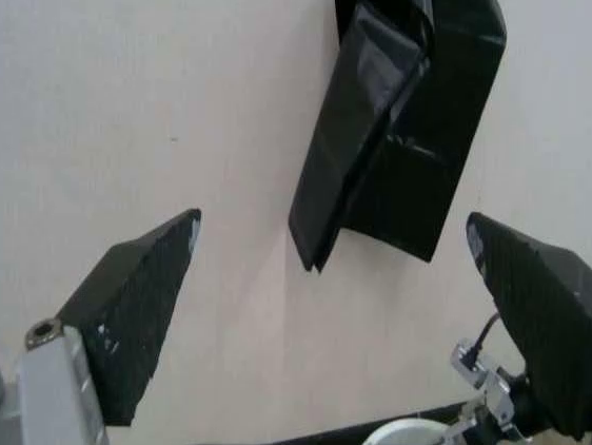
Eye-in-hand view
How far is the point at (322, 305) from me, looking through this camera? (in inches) 22.5
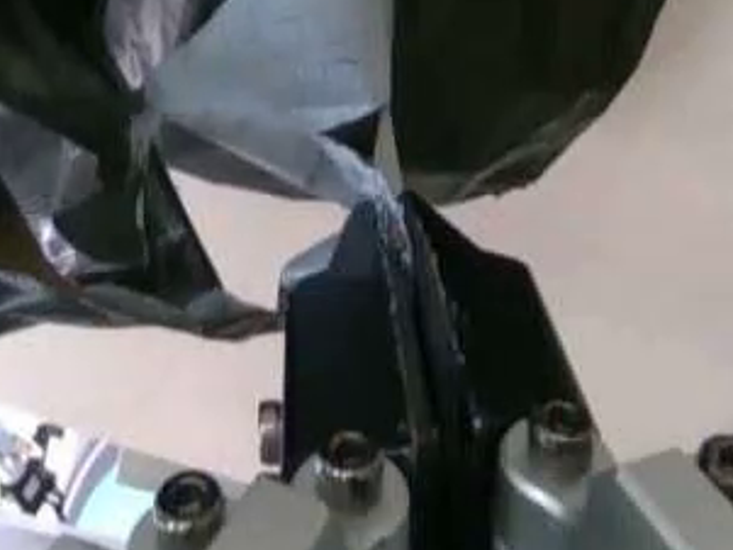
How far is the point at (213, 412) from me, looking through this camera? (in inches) 25.9
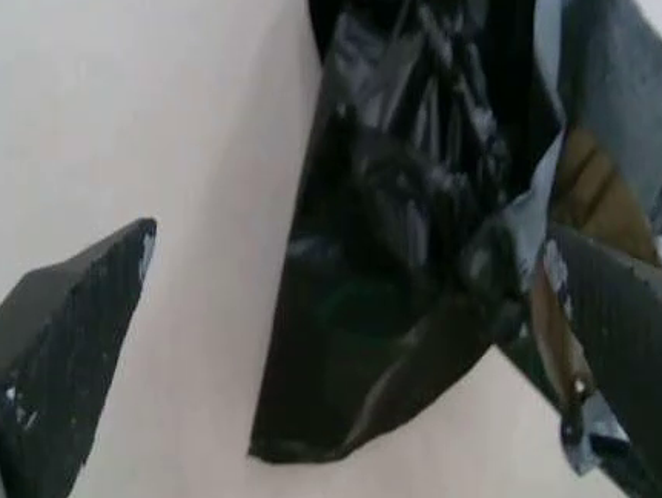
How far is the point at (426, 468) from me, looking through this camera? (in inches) 24.9
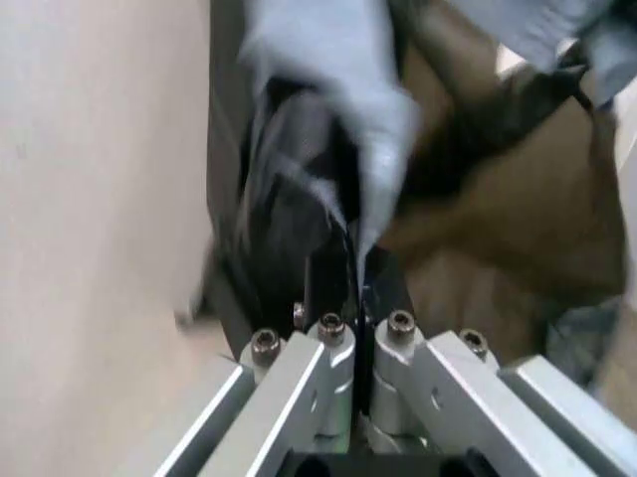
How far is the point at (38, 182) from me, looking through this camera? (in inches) 12.2
